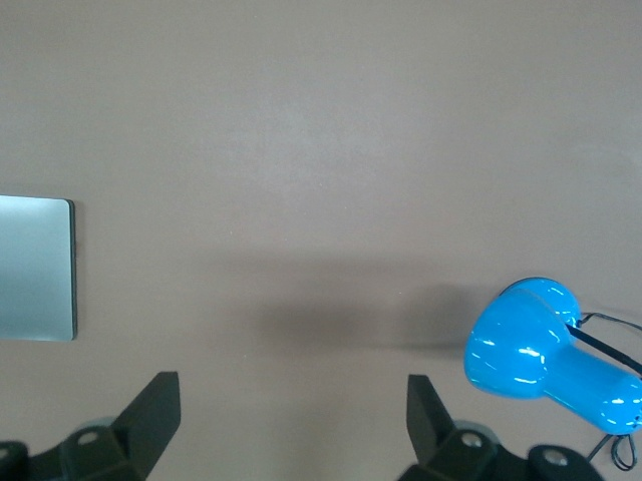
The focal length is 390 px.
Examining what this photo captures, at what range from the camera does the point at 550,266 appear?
1.959 ft

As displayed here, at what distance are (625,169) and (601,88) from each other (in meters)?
0.127

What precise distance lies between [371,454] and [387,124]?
519mm

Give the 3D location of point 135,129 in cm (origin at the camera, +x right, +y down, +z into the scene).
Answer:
(-26.7, -16.0, 54.8)

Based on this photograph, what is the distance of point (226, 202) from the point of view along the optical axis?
0.566m

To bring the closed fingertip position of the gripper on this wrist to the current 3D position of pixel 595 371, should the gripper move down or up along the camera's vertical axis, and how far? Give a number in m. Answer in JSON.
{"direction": "down", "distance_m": 0.051}

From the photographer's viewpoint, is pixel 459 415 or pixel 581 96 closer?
pixel 581 96

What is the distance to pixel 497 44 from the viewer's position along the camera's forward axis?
551 mm

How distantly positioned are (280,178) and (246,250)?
11.6cm

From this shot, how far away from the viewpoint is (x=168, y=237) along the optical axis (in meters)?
0.569

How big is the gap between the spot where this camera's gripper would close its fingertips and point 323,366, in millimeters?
460

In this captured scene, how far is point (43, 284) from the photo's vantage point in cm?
56.3

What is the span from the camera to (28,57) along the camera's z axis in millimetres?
531

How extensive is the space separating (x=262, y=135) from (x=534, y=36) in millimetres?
415

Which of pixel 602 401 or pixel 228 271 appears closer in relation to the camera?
pixel 602 401

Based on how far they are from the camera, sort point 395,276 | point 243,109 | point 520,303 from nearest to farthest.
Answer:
point 520,303 < point 243,109 < point 395,276

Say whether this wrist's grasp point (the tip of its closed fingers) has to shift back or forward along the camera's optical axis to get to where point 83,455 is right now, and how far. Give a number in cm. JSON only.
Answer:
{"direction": "back", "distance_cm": 6.7}

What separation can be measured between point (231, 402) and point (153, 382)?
0.517 metres

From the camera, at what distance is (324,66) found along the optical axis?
54.7 cm

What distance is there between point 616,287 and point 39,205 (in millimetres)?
875

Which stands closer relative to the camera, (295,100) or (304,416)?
(295,100)

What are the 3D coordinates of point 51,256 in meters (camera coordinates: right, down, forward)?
(-0.395, 0.020, 0.558)

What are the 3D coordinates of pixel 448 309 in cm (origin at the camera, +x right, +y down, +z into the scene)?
(19.4, 10.4, 60.0)

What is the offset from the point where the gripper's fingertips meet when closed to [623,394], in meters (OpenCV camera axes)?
(0.252, 0.063, 0.146)

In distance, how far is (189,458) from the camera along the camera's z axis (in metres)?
0.616

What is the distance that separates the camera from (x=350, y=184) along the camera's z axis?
57.0 centimetres

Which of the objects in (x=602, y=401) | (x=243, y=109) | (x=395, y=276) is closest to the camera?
(x=602, y=401)
